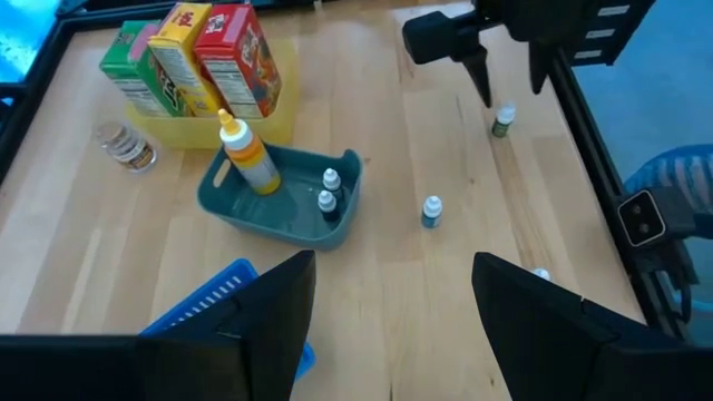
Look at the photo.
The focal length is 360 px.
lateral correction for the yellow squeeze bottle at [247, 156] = left
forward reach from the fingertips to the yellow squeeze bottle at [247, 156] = 250mm
